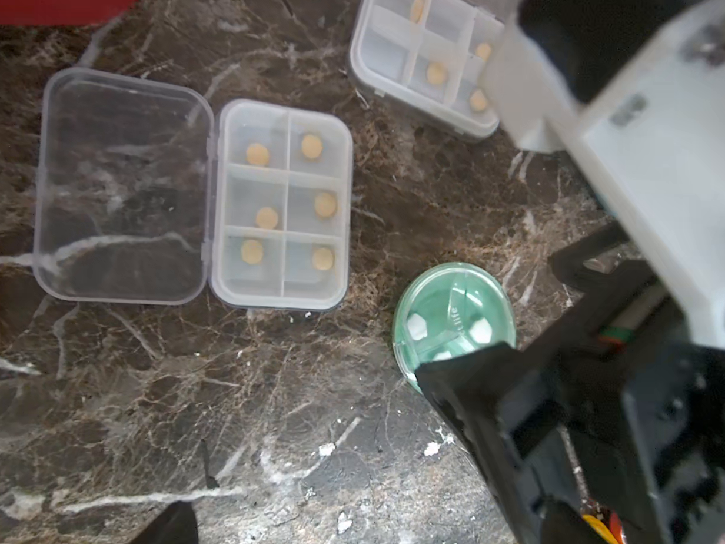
[INFO] depth of point [160, 300]: 19.5 cm
[INFO] additional distance point [505, 286] beyond point [606, 470]: 15.3 cm
[INFO] depth reading for point [335, 317]: 21.9 cm
